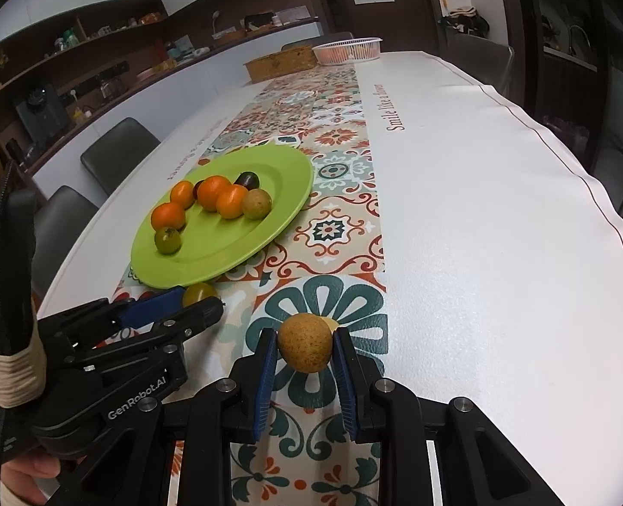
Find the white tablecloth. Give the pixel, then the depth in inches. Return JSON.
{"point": [495, 226], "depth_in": 6.9}

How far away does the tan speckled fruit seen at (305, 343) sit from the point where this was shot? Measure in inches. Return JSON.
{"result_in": 4.5}

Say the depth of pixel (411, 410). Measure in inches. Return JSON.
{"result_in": 2.5}

